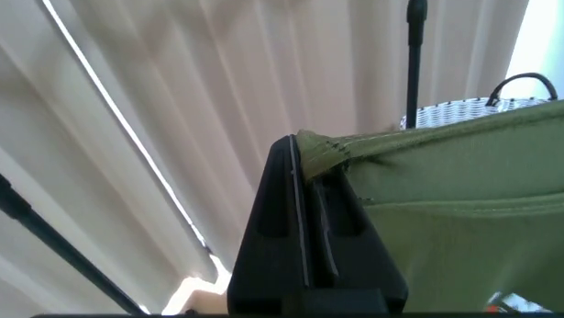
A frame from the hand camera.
[INFO] camera-to-point (x=113, y=256) distance: 85.0 centimeters
[INFO] point (x=97, y=173) distance from lens: 74.3 centimeters
[INFO] closer to viewer point (x=175, y=270) vs point (x=138, y=18): point (x=138, y=18)
[INFO] viewer distance to point (x=285, y=31): 74.9 centimeters
[INFO] point (x=124, y=228) camera distance: 84.3 centimeters
[INFO] point (x=175, y=270) to point (x=138, y=18) straight line: 80.6 centimeters
[INFO] point (x=179, y=114) z-depth: 74.8 centimeters
